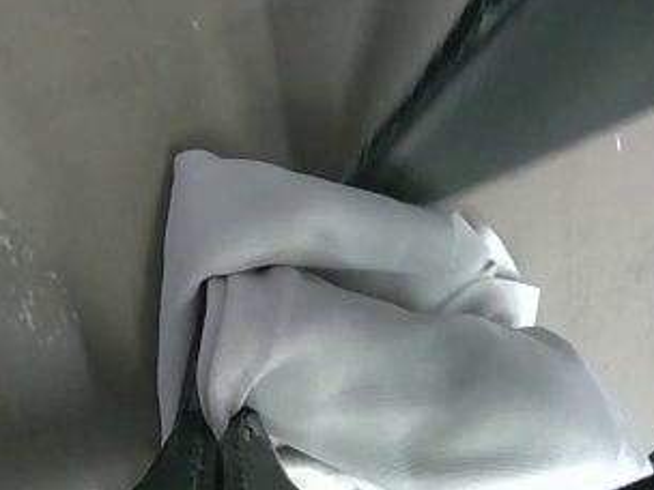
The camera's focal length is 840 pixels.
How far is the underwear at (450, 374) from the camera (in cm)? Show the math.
Actual size ≈ 8.8 cm
Edges: (162, 275), (628, 435)
Size in the image = √((628 − 162)² + (435 − 275)²) = 493 px
Distance from the camera = focal length × actual size ÷ size in the image = 840 × 8.8 ÷ 493 = 15.0 cm
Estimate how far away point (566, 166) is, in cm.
20.6
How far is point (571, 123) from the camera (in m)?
0.14
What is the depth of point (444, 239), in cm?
15.1
